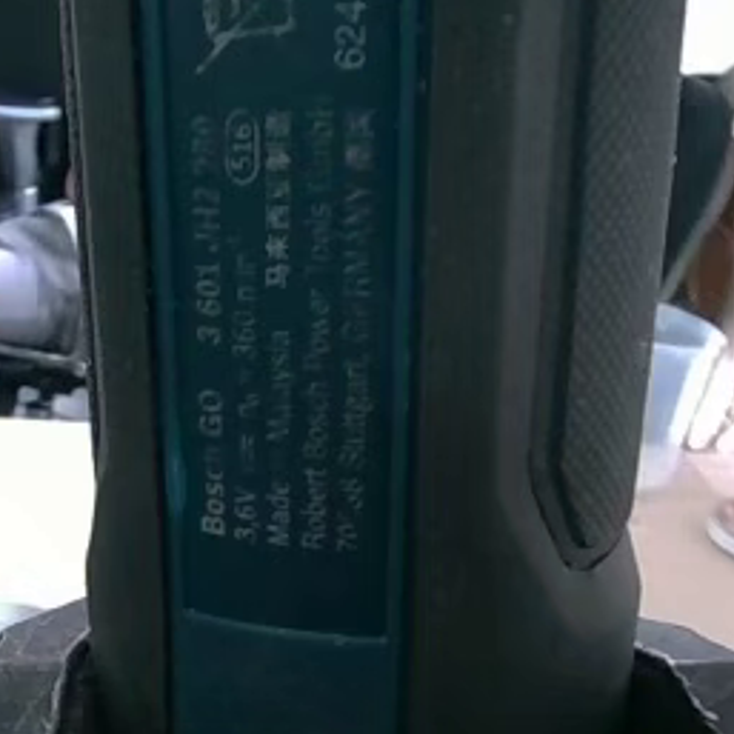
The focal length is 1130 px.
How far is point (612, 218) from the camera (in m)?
0.06
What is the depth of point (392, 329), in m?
0.06
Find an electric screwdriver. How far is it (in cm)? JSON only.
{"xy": [375, 95], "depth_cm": 5.8}
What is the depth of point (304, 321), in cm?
6.1
